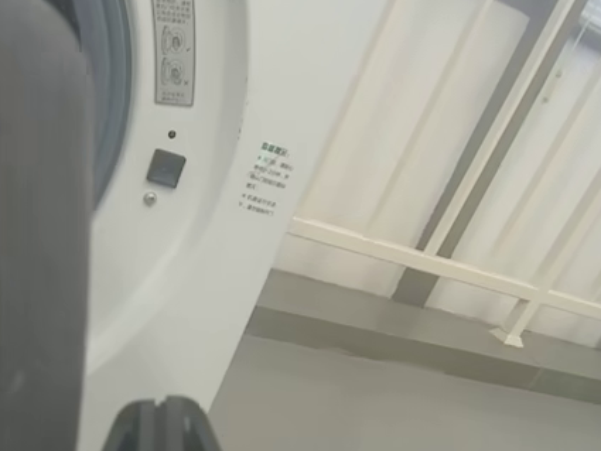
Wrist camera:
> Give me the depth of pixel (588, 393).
About 1.75 m
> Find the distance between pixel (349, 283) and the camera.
About 1.74 m
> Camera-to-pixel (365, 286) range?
About 1.76 m
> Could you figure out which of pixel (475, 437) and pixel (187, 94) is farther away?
Pixel (475, 437)
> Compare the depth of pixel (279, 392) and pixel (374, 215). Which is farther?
Pixel (374, 215)
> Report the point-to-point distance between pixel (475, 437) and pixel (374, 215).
About 0.49 m
